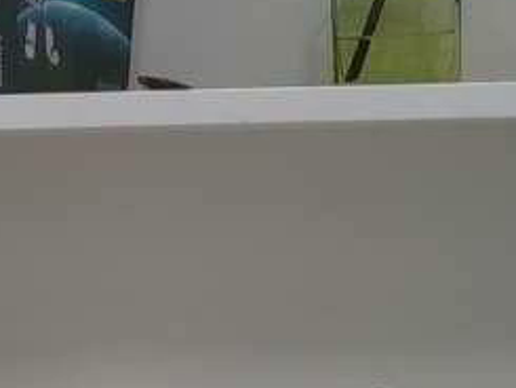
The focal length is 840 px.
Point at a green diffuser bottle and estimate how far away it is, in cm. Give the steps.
Position in the image: (399, 15)
Opposite edges: (333, 9), (460, 9)
Span in the image = 460 - 333 = 127 px
Actual span ≈ 2.6 cm
Distance from the camera = focal length · actual span / span in the image = 840 · 2.6 / 127 = 17.2 cm
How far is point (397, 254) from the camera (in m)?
0.205
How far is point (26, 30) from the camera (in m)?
0.149
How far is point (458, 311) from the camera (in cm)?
20.5
